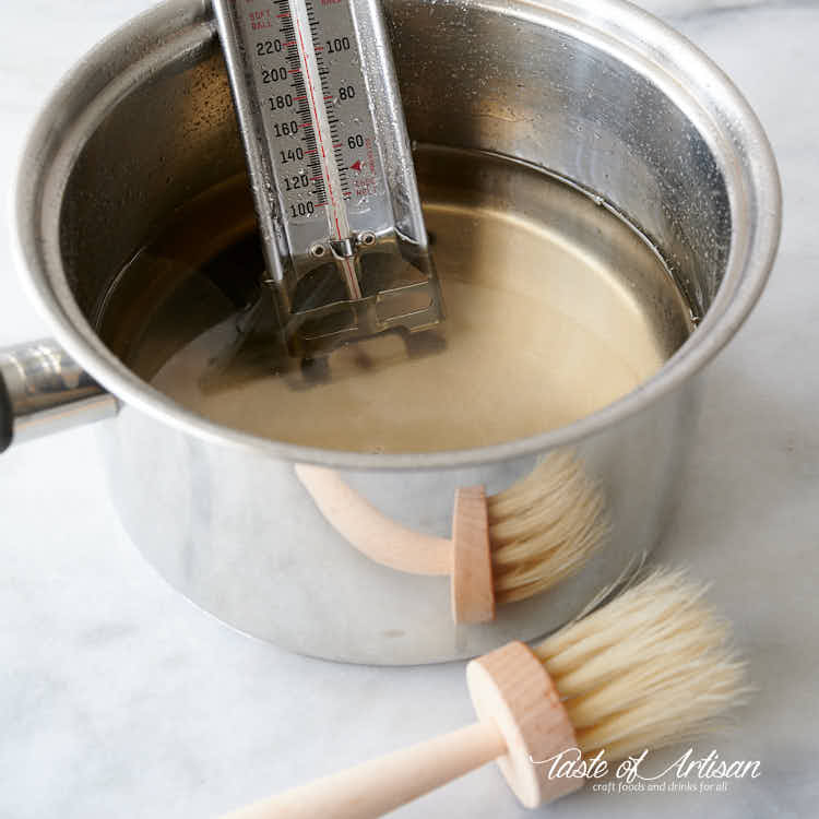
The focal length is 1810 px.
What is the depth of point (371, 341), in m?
0.524
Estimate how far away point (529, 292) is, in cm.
53.5
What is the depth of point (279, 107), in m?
0.503
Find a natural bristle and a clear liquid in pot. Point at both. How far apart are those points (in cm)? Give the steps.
Natural bristle: pixel (645, 667), depth ≈ 42.1 cm
Clear liquid in pot: pixel (449, 379), depth ≈ 50.7 cm
Gap across the image ≈ 8.1 cm
Depth gap = 50.7 - 42.1 = 8.6 cm
Total distance = sqrt(gap across the image^2 + depth gap^2) = sqrt(8.1^2 + 8.6^2) = 11.8 cm
